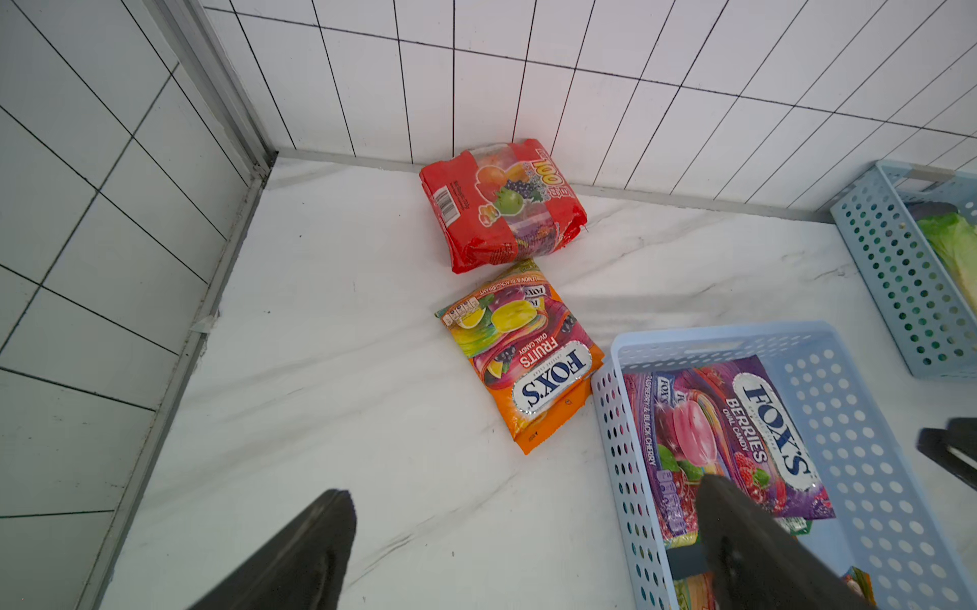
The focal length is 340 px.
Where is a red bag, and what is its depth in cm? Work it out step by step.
Pixel: (507, 206)
Edge pixels: (440, 225), (566, 181)
Apparent size = √((566 - 440)² + (225 - 181)²) = 133 px
Real size ≈ 15.3 cm
Depth = focal length × real size / apparent size = 340 × 15.3 / 133 = 39.1 cm
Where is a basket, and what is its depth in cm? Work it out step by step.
Pixel: (900, 288)
Edge pixels: (903, 163), (903, 359)
Apparent size = 359 - 163 = 196 px
Real size ≈ 27.2 cm
Depth = focal length × real size / apparent size = 340 × 27.2 / 196 = 47.2 cm
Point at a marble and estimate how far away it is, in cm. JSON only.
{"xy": [334, 395], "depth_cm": 32.4}
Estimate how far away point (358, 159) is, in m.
0.454
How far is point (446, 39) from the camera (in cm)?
35.2
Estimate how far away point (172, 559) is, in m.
0.262
